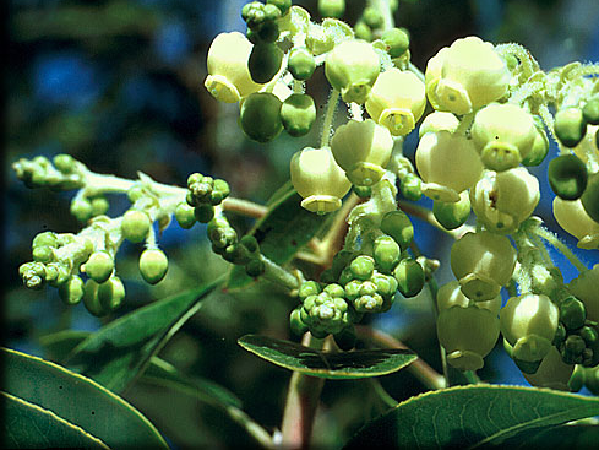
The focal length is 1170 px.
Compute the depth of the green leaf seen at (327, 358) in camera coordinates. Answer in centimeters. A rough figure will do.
12
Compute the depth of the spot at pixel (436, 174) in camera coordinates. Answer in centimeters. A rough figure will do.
11
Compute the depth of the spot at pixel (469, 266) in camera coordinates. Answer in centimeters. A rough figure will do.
11
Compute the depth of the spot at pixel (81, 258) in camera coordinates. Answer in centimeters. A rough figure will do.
12
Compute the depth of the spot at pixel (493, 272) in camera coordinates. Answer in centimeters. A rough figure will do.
11
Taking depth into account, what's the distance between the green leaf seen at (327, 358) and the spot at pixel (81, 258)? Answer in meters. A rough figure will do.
0.03
